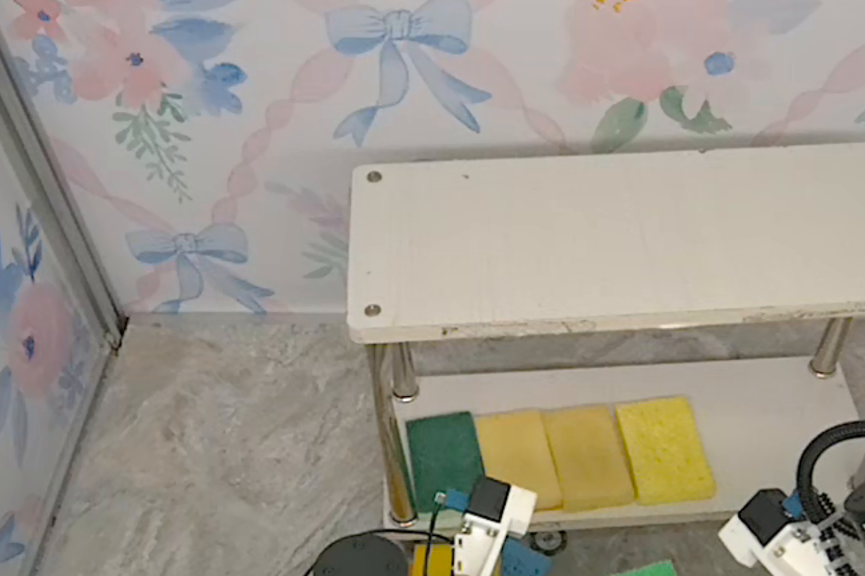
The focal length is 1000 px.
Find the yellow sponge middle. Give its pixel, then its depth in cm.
(592, 471), 99.0 cm
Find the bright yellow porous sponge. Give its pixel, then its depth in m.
(668, 460), 1.003 m
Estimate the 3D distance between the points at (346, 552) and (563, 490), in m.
0.392
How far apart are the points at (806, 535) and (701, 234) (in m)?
0.296
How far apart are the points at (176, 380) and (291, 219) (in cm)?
23.7
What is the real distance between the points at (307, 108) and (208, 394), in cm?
34.6
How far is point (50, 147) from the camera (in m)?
1.070
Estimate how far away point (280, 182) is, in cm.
111.4
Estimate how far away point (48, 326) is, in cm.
114.5
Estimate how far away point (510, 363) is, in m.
1.199
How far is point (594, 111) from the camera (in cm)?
105.2
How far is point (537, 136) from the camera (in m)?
1.073
